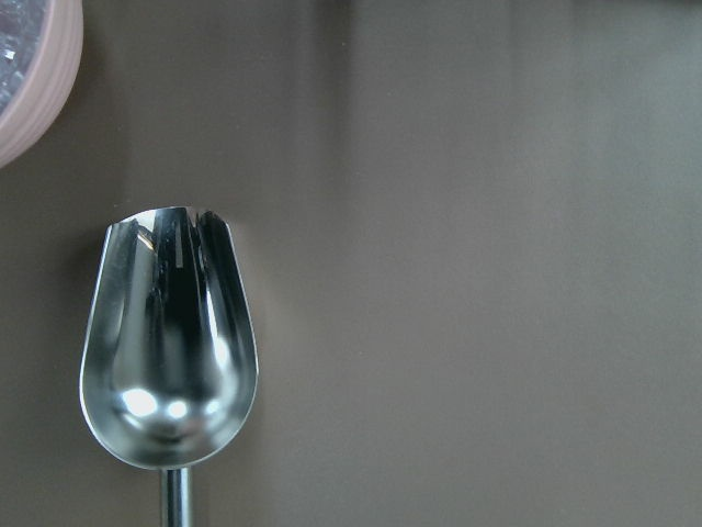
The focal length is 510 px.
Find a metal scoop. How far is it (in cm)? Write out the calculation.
Position in the image: (169, 370)
Opposite edges: (153, 468), (195, 210)
Span in the image = sqrt((195 - 153)**2 + (468 - 210)**2) = 261 px
Actual span ~ 14.8 cm
Depth = focal length * actual span / span in the image = 510 * 14.8 / 261 = 28.9 cm
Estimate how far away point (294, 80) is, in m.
0.316
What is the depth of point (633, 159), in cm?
33.3
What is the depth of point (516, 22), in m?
0.324
